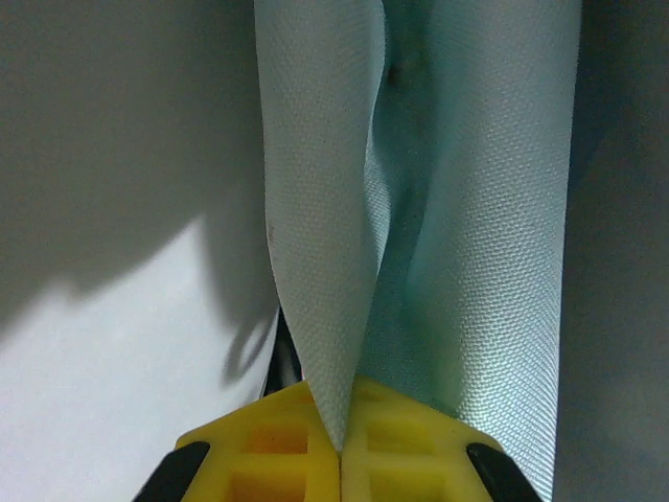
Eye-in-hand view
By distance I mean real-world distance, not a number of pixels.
From the spot at pixel <331, 337> to the spot at pixel <524, 242> it is 44 mm.
The spot at pixel <299, 78> lies at roughly 72 mm from the camera.
The depth of the spot at pixel <296, 257> is 74 mm.
The depth at the spot at pixel <539, 67> is 82 mm.
